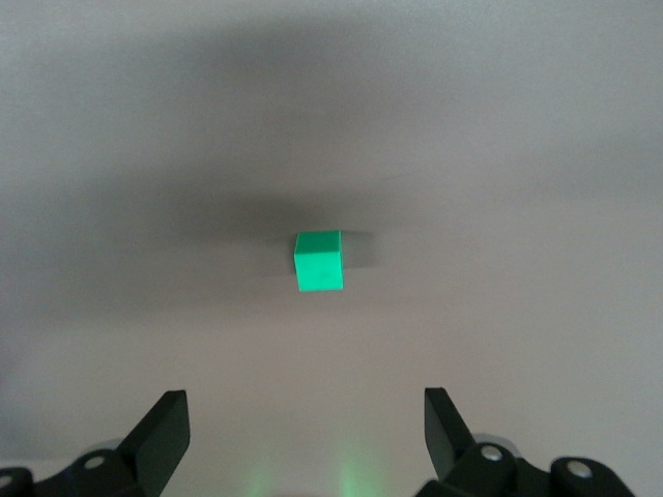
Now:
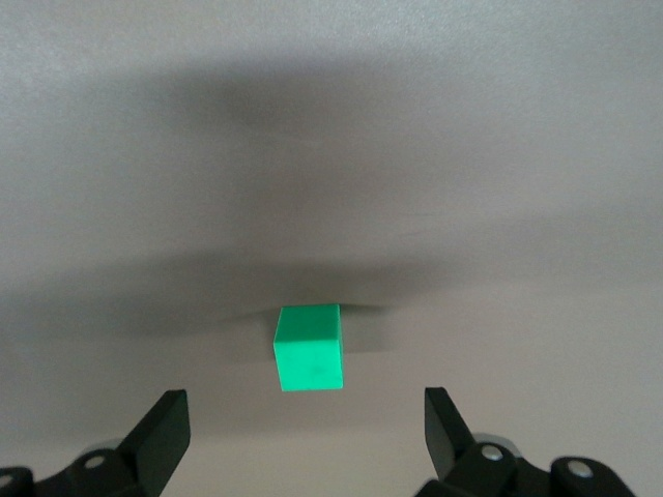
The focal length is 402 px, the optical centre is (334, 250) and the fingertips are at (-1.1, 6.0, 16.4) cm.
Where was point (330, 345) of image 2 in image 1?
[336, 252]
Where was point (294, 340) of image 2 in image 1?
[308, 251]
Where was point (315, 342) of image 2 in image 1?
[324, 254]
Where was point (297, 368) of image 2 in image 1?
[310, 273]
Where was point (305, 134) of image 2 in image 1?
[305, 87]
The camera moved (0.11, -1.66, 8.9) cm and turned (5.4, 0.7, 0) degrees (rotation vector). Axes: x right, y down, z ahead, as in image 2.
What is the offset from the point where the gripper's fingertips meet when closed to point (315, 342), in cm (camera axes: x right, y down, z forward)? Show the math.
Same point in image 1: (324, 254)
Lens distortion: small
Corrected for the turn = (324, 254) rotated by (-5.4, -0.7, 0) degrees = (319, 292)
Parallax in y = 292 − 342 = -50 px
Pixels from centre = 292 − 250 = 42 px
Depth = (focal length × move down − pixels from centre × move ahead) / parallax = (402 × (-1.66) − 42 × 8.9) / (-50) = (-667.32 − 373.8) / (-50) = -1041.12 / (-50) = 20.8 cm
Right of the camera = (x − centre x) × depth / focal length = (315 − 334) × 20.8 / 402 = -1.0 cm
Down from the camera = (y − centre y) × depth / focal length = (342 − 250) × 20.8 / 402 = 4.8 cm
From the fingertips = (right, down, depth) − fingertips = (-1.0, 4.8, 20.8) − (-1.1, 6.0, 16.4) = (0.1, -1.2, 4.4) cm
Would closing now pinch that exact spot? no
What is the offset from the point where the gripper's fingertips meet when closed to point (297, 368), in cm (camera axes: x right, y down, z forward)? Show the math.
Same point in image 1: (310, 273)
Lens distortion: small
Corrected for the turn = (310, 273) rotated by (-5.4, -0.7, 0) degrees = (305, 311)
Parallax in y = 311 − 368 = -57 px
Pixels from centre = 311 − 250 = 61 px
Depth = (focal length × move down − pixels from centre × move ahead) / parallax = (402 × (-1.66) − 61 × 8.9) / (-57) = (-667.32 − 542.9) / (-57) = -1210.22 / (-57) = 21.2 cm
Right of the camera = (x − centre x) × depth / focal length = (297 − 334) × 21.2 / 402 = -2.0 cm
Down from the camera = (y − centre y) × depth / focal length = (368 − 250) × 21.2 / 402 = 6.2 cm
From the fingertips = (right, down, depth) − fingertips = (-2.0, 6.2, 21.2) − (-1.1, 6.0, 16.4) = (-0.9, 0.2, 4.8) cm
Would closing now pinch that exact spot? no
